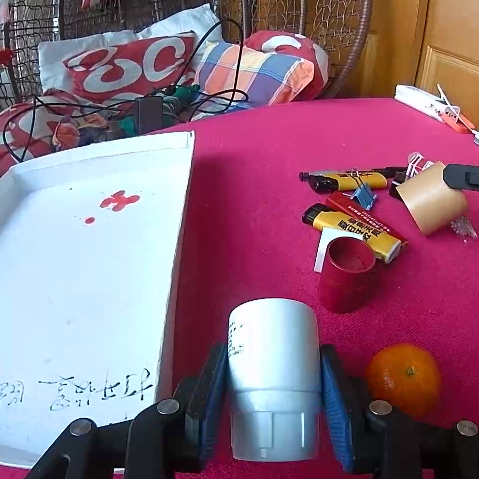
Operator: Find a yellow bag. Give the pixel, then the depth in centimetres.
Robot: I can't find the yellow bag in this picture.
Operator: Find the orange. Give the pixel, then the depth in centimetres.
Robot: (x=404, y=381), 12.5 cm
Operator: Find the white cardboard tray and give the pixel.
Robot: (x=35, y=265)
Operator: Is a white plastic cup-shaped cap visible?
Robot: yes
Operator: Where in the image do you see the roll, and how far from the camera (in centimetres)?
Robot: (x=433, y=202), 20.1 cm
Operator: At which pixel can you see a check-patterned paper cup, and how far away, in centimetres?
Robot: I can't spot any check-patterned paper cup.
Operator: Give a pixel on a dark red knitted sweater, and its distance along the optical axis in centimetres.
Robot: There isn't a dark red knitted sweater in this view.
